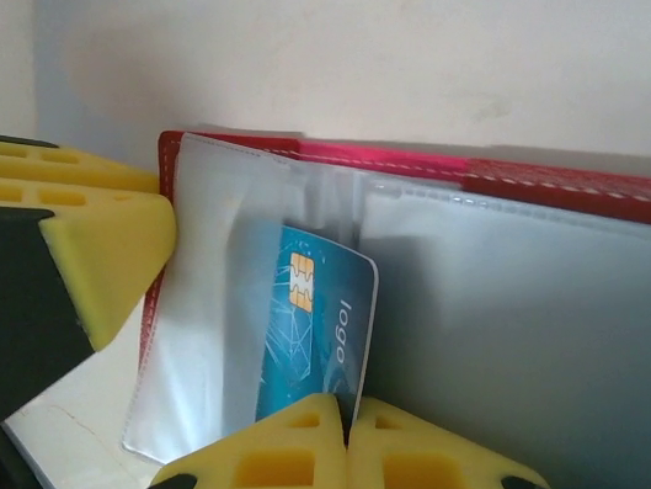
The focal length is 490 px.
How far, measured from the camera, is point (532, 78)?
7.3 cm

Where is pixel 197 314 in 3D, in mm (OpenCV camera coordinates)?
(-34, 19, 130)

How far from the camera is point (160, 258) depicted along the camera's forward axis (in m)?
0.13

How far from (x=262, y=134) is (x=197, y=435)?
0.08 m

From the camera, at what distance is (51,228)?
0.10 metres

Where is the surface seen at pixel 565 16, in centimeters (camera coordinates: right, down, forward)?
(3.5, -3.3, 6.9)

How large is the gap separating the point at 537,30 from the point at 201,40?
0.307 feet

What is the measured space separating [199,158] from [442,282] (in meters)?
0.07

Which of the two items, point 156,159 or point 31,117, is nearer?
point 156,159

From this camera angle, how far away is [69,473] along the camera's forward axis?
0.796ft

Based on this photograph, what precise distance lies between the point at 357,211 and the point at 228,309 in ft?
0.15

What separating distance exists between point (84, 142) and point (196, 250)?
0.10 meters

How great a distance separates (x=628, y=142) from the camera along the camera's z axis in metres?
0.07

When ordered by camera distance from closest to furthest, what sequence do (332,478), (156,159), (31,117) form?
(332,478), (156,159), (31,117)

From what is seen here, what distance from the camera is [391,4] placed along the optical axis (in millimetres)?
90

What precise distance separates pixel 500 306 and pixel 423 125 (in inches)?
1.36

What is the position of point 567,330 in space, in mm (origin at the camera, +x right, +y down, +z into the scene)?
(36, 13, 70)

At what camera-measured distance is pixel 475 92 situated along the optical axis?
8.0cm

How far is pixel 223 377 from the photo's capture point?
0.406 feet

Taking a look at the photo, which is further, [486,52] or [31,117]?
[31,117]

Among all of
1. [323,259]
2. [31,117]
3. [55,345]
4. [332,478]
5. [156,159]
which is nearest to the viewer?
[332,478]

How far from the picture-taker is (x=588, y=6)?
67 millimetres
